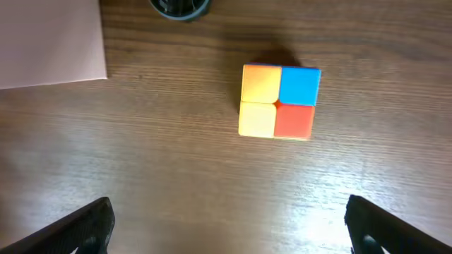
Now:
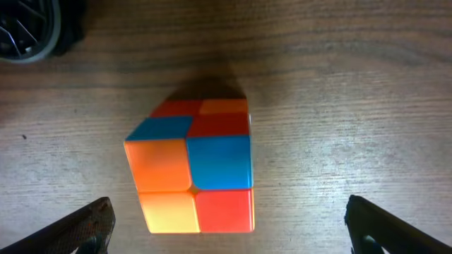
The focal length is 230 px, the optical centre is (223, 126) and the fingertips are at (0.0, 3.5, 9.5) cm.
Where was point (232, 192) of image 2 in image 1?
[301, 107]
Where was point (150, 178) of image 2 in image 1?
[253, 91]
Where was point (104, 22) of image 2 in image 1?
[223, 5]
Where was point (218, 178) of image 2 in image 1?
[295, 96]
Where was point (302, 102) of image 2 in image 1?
[340, 76]
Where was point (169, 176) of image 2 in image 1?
[265, 92]
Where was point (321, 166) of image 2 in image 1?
[347, 126]
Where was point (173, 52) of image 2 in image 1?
[261, 31]
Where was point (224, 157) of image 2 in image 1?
[302, 82]
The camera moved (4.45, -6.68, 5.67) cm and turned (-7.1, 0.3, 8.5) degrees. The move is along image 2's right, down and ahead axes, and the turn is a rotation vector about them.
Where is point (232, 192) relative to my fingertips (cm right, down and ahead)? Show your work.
Match in image 1: (301, 107)
Lens distortion: small
Without the rotation = (301, 107) rotated by (7.1, -0.3, -8.5) degrees = (295, 66)
Parallax in y = 66 − 192 = -126 px
Pixels from centre = 66 − 126 = -60 px
Depth = (focal length × move down − pixels from centre × move ahead) ÷ parallax = (230 × (-6.68) − (-60) × 5.67) ÷ (-126) = (-1536.4 − (-340.2)) ÷ (-126) = -1196.2 ÷ (-126) = 9.5 cm
Right of the camera = (x − centre x) × depth ÷ focal length = (232 − 223) × 9.5 ÷ 230 = 0.4 cm
Down from the camera = (y − centre y) × depth ÷ focal length = (192 − 126) × 9.5 ÷ 230 = 2.7 cm
Offset = (right, down, depth) − fingertips = (0.4, 2.7, 9.5) − (0.0, 3.5, 9.5) = (0.4, -0.8, 0.0) cm
Between the fingers? yes
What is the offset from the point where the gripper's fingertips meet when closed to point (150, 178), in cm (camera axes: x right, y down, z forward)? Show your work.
Match in image 1: (253, 91)
Lens distortion: small
Without the rotation = (253, 91) rotated by (7.1, -0.3, -8.5) degrees = (245, 57)
Parallax in y = 57 − 178 = -121 px
Pixels from centre = 57 − 126 = -69 px
Depth = (focal length × move down − pixels from centre × move ahead) ÷ parallax = (230 × (-6.68) − (-69) × 5.67) ÷ (-121) = (-1536.4 − (-391.23)) ÷ (-121) = -1145.17 ÷ (-121) = 9.5 cm
Right of the camera = (x − centre x) × depth ÷ focal length = (150 − 223) × 9.5 ÷ 230 = -3.0 cm
Down from the camera = (y − centre y) × depth ÷ focal length = (178 − 126) × 9.5 ÷ 230 = 2.1 cm
Offset = (right, down, depth) − fingertips = (-3.0, 2.1, 9.5) − (0.0, 3.5, 9.5) = (-3.0, -1.4, 0.0) cm
Between the fingers? maybe
